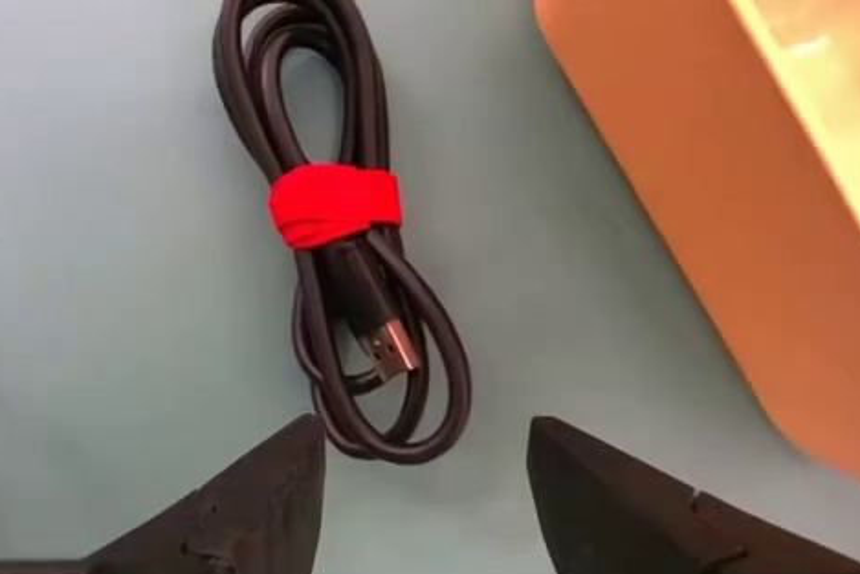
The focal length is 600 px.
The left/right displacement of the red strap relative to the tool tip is twenty-one millimetres to the left.
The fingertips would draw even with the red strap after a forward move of forty-nine millimetres.
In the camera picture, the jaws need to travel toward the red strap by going up.
